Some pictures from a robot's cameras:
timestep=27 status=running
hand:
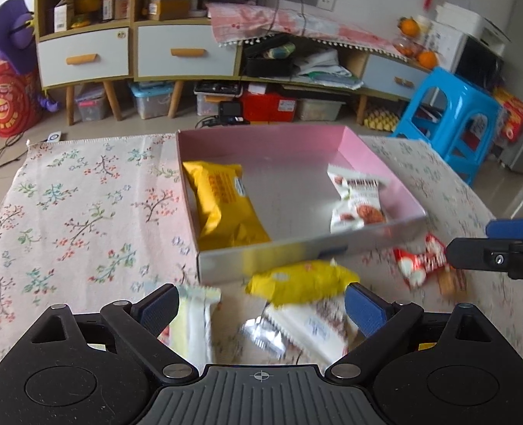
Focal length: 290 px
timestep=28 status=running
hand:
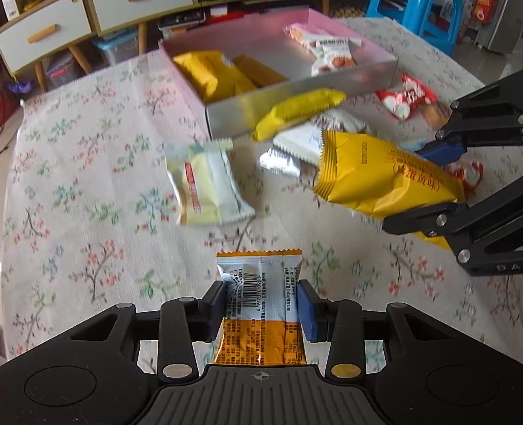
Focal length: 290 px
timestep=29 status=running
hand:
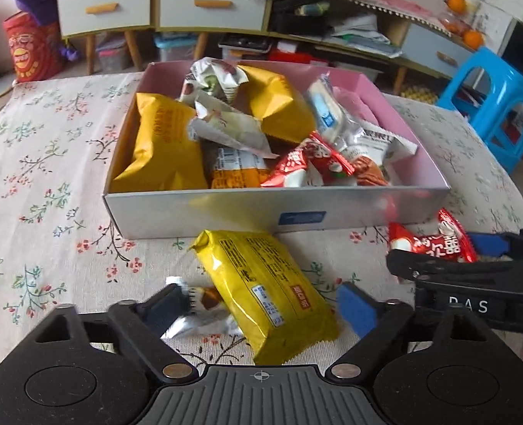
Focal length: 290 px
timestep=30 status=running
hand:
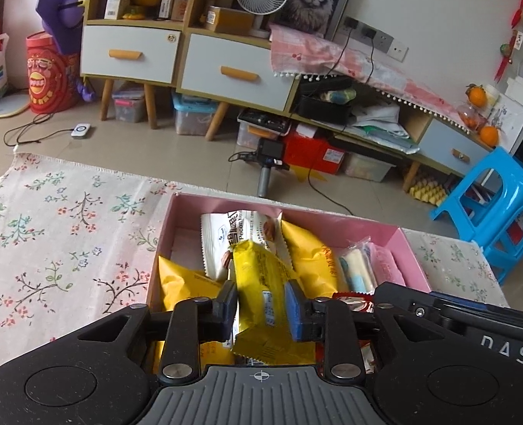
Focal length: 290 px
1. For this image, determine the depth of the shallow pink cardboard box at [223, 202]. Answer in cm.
26.4cm
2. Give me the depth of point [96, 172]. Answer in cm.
30.1cm
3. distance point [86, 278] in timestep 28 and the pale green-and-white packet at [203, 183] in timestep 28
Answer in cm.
12.6cm
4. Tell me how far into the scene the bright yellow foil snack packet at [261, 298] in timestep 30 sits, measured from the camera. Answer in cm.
13.1cm
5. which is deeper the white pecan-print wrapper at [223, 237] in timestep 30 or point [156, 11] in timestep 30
point [156, 11] in timestep 30
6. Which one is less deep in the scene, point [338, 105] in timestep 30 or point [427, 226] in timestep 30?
point [338, 105] in timestep 30
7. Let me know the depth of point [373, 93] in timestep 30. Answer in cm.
94.4cm
